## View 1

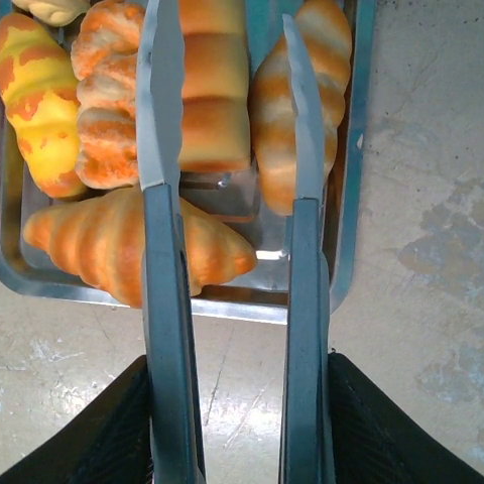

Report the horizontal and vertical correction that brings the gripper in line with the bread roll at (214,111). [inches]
0.5 inches left, then 1.5 inches up
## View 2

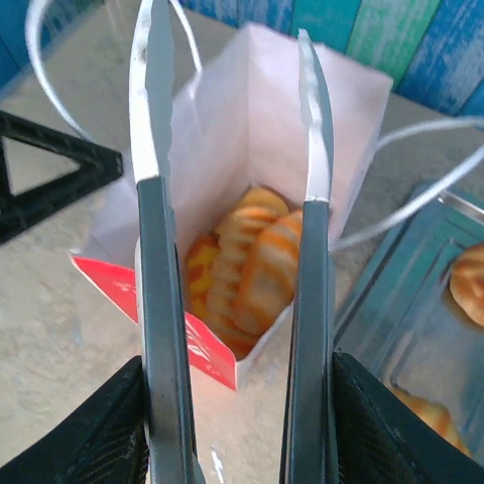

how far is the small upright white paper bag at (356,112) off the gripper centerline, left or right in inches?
3.3 inches right
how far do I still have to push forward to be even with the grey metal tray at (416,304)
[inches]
12.2 inches
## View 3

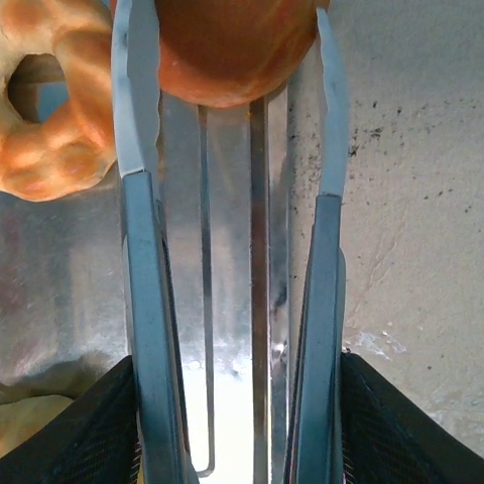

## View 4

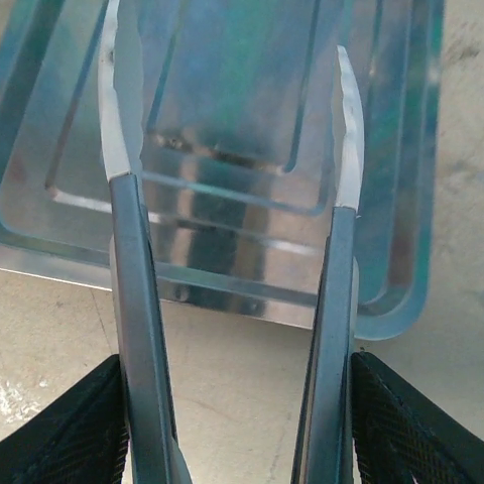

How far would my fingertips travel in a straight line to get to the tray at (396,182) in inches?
7.6 inches
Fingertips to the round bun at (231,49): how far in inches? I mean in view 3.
4.4 inches
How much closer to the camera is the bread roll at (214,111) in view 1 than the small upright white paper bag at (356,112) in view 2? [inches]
3.3 inches
